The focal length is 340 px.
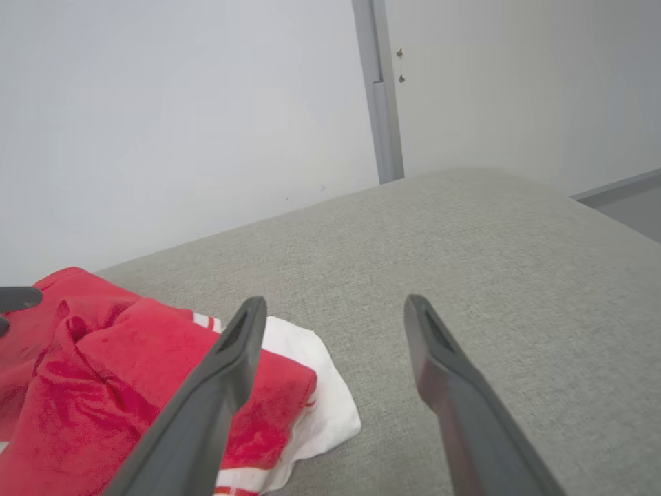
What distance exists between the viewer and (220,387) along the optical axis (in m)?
0.077

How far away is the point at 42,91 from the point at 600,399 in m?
0.635

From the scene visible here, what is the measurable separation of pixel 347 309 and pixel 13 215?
0.536 meters

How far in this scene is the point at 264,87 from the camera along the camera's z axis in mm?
492

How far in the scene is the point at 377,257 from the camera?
0.293m

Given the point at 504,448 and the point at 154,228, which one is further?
the point at 154,228

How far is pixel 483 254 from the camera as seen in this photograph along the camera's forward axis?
276 mm

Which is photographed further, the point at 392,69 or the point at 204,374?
the point at 392,69

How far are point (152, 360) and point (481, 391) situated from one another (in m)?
0.147

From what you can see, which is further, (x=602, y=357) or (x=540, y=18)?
(x=540, y=18)

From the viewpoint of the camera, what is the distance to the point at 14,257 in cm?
50.2

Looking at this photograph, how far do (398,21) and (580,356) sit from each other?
54.7cm

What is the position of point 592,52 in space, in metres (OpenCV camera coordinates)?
(0.527, -0.394, 0.661)

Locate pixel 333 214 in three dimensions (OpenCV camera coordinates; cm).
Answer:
(0.3, -3.7, 37.9)

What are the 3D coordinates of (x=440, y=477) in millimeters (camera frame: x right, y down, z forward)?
(50, 105, 154)

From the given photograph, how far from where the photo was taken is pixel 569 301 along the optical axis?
0.733ft

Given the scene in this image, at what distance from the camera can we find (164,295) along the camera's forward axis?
0.313 m

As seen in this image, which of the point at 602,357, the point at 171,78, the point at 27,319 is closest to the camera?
the point at 602,357

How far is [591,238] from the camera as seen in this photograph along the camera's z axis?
0.275 metres

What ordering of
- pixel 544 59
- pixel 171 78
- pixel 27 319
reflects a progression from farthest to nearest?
pixel 544 59 → pixel 171 78 → pixel 27 319

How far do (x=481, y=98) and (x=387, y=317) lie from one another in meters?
0.579

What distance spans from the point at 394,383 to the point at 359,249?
14.0 cm

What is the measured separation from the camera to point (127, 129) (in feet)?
1.534
